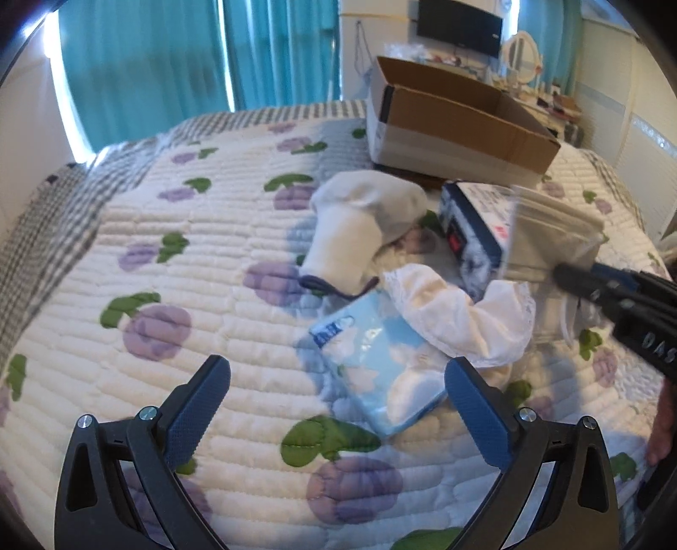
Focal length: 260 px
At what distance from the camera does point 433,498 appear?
9.4 cm
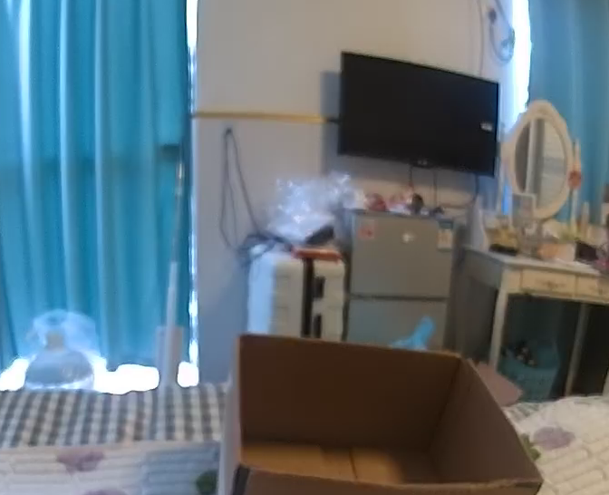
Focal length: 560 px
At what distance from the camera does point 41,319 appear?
201.9 cm
